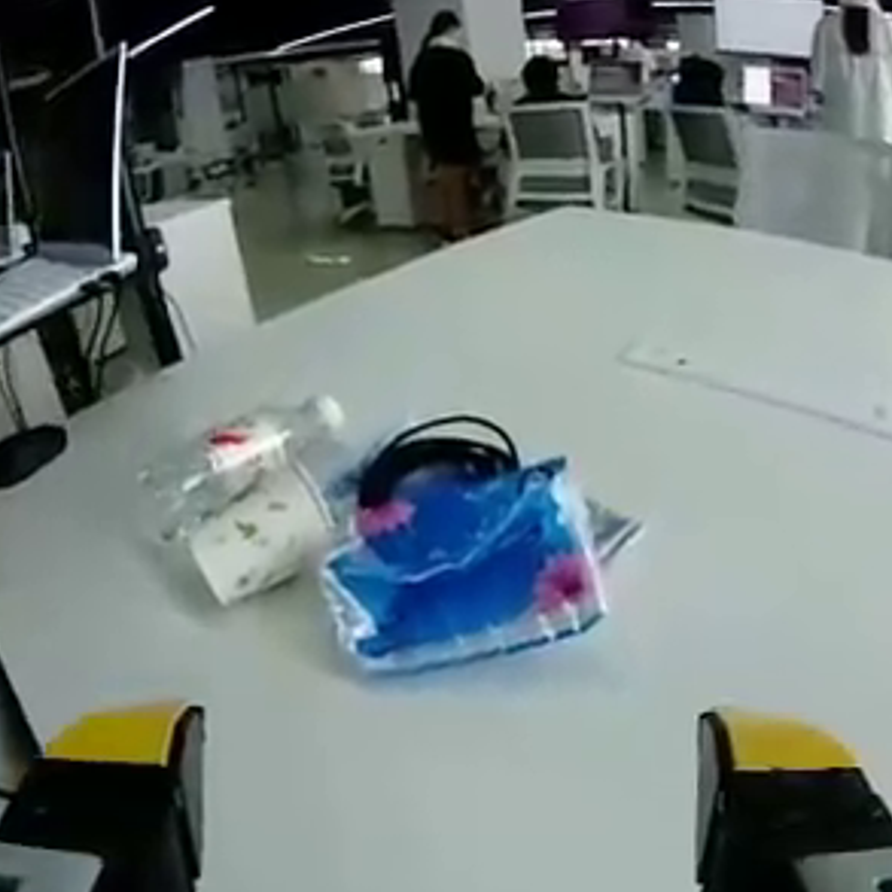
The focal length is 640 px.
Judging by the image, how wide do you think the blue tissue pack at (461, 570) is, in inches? 5.6
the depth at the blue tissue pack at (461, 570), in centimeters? 31.9
